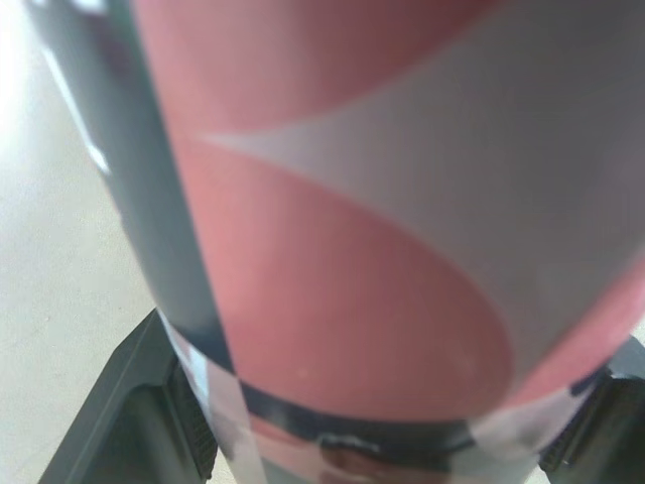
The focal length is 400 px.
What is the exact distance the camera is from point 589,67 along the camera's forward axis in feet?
0.118

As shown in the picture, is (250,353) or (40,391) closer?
(250,353)

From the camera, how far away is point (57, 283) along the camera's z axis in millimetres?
123

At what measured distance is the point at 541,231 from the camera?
4.2 cm

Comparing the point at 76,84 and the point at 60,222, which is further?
the point at 60,222

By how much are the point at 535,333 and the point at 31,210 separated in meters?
0.146

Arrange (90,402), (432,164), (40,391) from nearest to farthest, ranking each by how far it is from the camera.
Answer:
(432,164) → (90,402) → (40,391)

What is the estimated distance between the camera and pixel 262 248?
0.146ft

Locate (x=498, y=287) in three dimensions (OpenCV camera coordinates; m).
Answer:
(0.020, 0.005, 0.044)

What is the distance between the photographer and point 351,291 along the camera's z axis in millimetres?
44

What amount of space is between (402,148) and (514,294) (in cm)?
2.2

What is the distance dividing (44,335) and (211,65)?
0.118 m

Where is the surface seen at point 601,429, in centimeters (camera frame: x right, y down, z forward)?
(4.4, 3.0, 6.2)

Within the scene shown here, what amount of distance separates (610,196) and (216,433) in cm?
6.5

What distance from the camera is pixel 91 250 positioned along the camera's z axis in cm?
12.5

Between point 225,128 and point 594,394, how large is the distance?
0.068 metres

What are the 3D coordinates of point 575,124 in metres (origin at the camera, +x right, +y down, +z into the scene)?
(0.024, -0.011, 0.038)

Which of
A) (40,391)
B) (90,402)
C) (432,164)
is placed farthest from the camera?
(40,391)

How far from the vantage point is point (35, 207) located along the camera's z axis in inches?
5.02

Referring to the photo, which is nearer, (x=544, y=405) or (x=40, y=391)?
(x=544, y=405)

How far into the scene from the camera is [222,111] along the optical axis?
0.041 meters

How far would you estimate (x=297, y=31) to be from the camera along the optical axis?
36 mm
